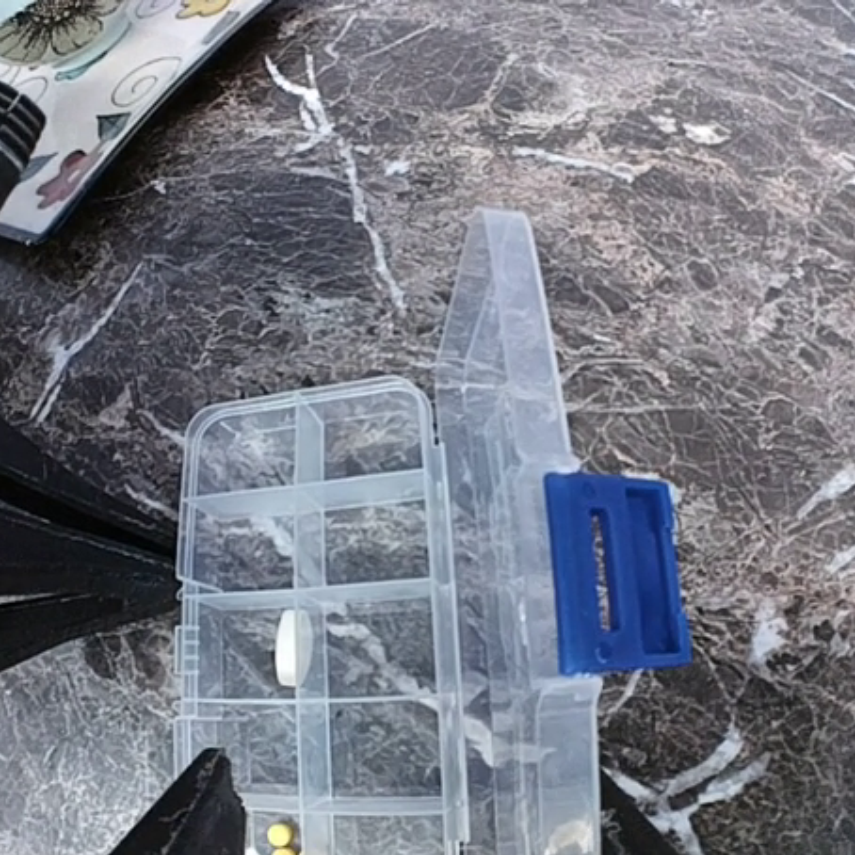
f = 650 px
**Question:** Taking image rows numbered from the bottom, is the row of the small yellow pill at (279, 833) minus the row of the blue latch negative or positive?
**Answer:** negative

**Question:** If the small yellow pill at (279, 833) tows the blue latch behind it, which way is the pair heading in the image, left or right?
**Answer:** left

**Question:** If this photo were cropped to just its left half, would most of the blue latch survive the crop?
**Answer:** no

